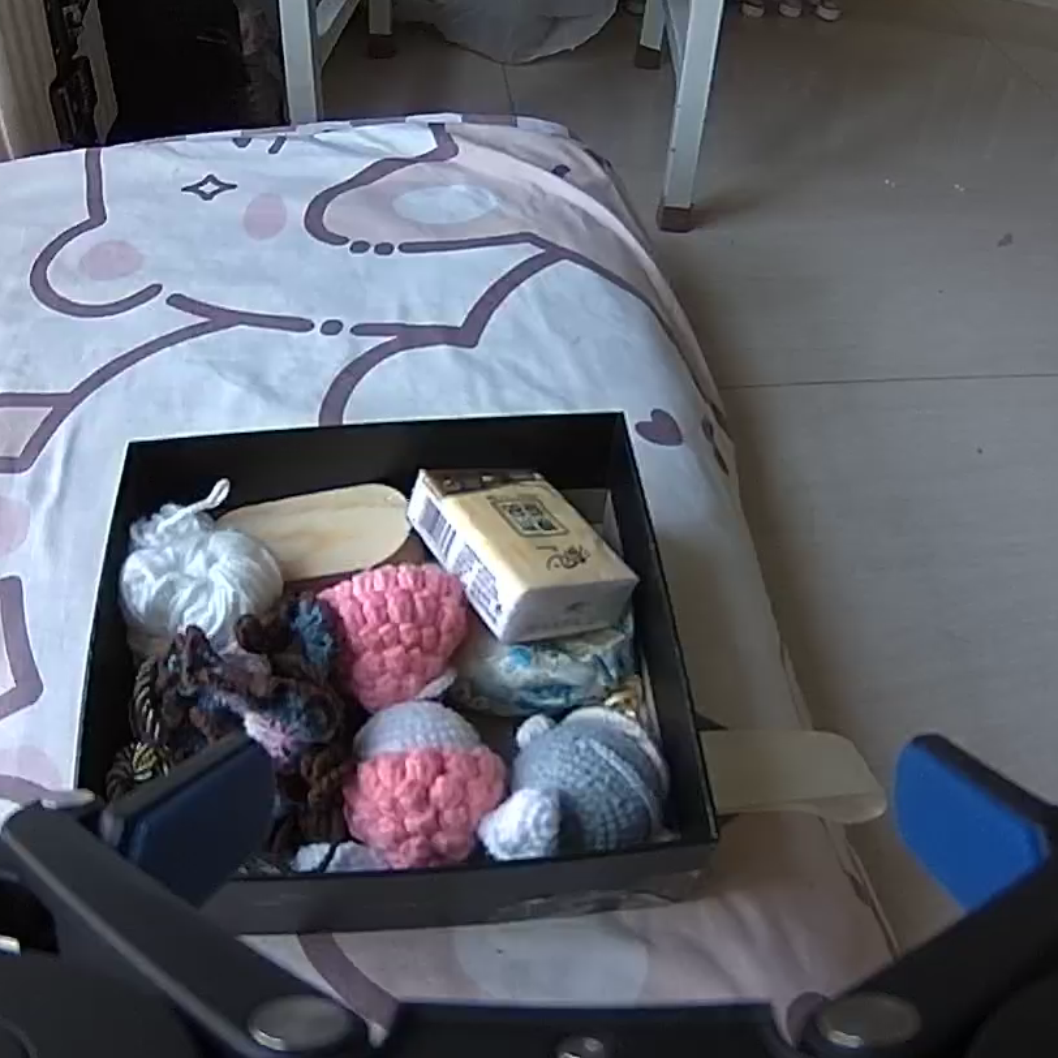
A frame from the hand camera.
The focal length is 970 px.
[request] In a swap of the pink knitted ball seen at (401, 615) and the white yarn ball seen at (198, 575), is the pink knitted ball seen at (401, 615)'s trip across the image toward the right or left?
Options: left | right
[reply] left
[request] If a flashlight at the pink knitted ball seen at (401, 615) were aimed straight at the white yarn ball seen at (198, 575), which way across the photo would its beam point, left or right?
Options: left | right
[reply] left
